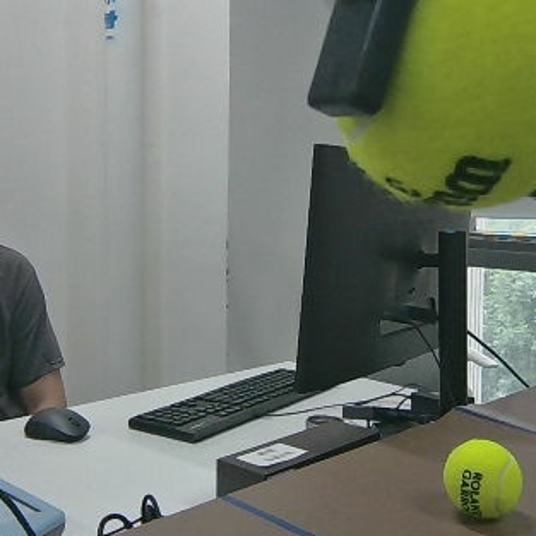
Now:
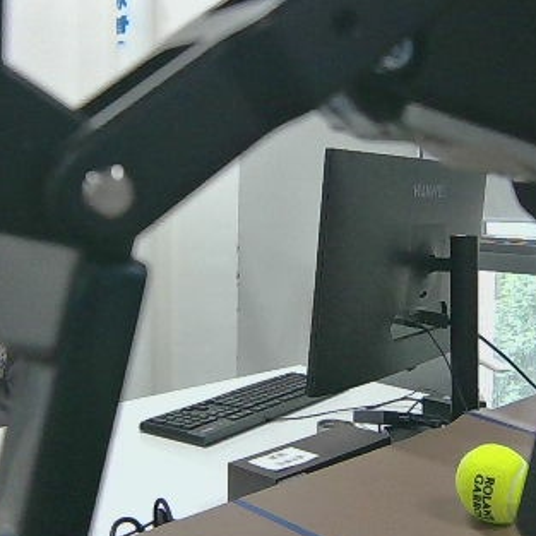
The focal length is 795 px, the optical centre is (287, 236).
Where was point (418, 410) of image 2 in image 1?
[407, 405]
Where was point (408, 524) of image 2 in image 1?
[397, 520]
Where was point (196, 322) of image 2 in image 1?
[185, 319]
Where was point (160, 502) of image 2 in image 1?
[148, 499]
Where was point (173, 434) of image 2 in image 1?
[162, 430]
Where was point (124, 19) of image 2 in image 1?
[112, 14]
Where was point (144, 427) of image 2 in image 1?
[133, 423]
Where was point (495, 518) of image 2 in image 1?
[483, 513]
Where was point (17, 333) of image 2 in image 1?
moved
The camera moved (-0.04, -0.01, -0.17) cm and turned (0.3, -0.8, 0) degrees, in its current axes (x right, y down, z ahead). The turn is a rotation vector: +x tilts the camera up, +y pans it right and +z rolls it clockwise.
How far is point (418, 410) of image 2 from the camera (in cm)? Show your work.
Same point in image 1: (407, 405)
Lens distortion: small
Corrected for the turn = (407, 405) rotated by (-0.3, 0.8, 0) degrees = (419, 410)
Parallax in x = 419 − 418 = 1 px, too small to triangulate
Estimated depth ≈ 139.3 cm
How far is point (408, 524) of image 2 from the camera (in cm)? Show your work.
Same point in image 1: (397, 520)
Lens distortion: small
Corrected for the turn = (397, 520) rotated by (-0.3, 0.8, 0) degrees = (409, 525)
Parallax in x = 409 − 408 = 1 px, too small to triangulate
Estimated depth ≈ 70.2 cm
